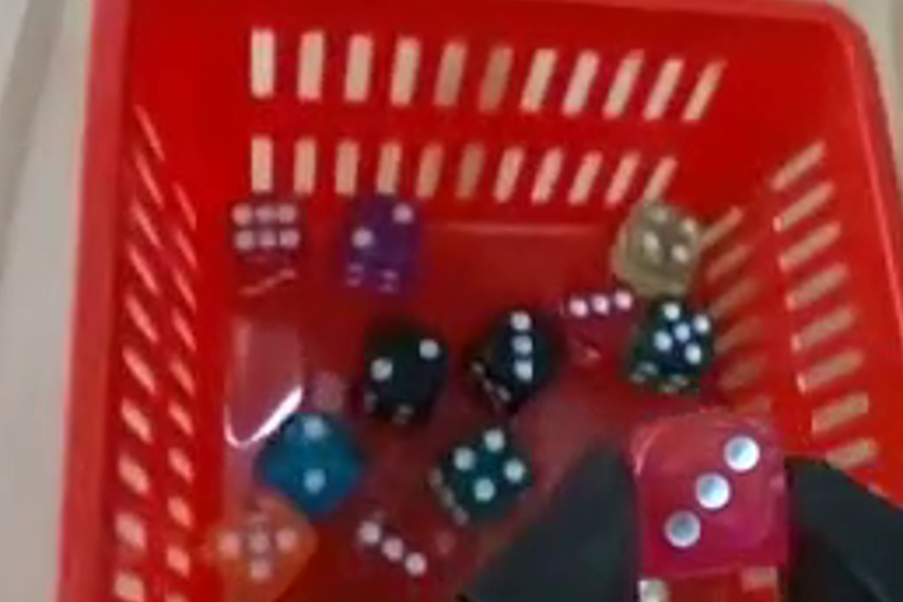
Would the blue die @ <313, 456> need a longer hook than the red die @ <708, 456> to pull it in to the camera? Yes
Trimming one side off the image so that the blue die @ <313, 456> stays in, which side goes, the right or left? Right
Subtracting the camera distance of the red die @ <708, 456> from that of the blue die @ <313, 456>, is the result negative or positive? Positive
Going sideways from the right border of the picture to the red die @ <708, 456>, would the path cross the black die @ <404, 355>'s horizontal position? No
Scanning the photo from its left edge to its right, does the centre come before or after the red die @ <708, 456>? Before
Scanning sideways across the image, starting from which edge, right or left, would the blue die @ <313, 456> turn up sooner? Left
